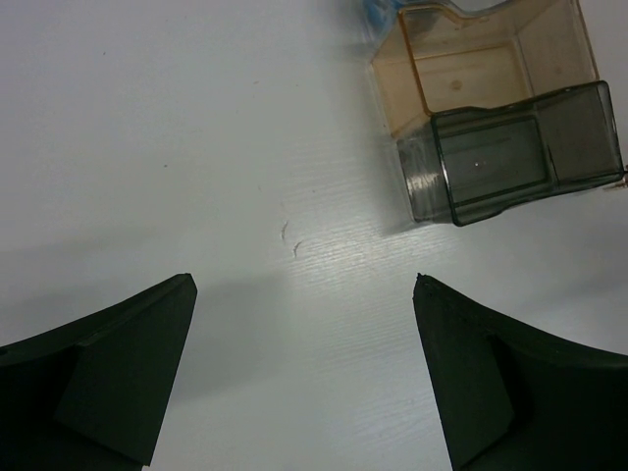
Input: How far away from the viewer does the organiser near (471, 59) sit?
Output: 13.8 inches
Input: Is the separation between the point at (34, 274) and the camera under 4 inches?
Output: No
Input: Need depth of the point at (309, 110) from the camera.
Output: 12.4 inches
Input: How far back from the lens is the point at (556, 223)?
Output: 14.2 inches
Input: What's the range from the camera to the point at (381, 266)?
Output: 12.5 inches
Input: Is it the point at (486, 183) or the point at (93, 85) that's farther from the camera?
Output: The point at (486, 183)
